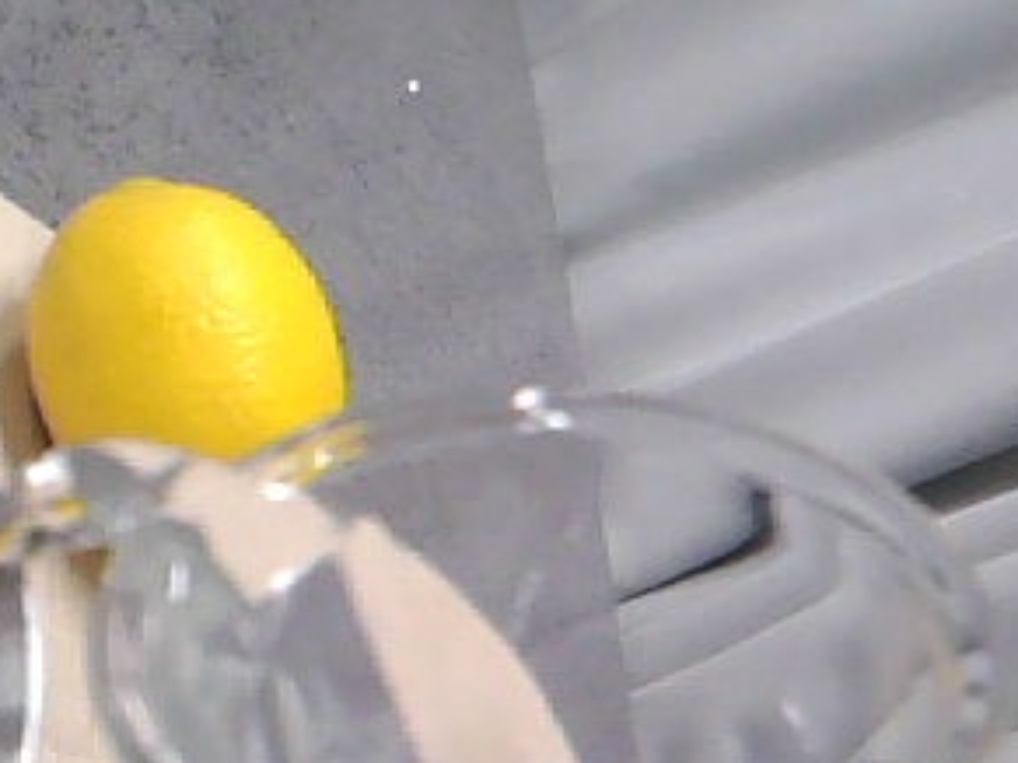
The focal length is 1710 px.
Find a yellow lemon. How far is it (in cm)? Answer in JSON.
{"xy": [180, 316], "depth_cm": 34.5}
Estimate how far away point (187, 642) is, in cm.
9.0
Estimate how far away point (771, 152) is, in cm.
81.2
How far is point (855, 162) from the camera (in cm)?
80.3
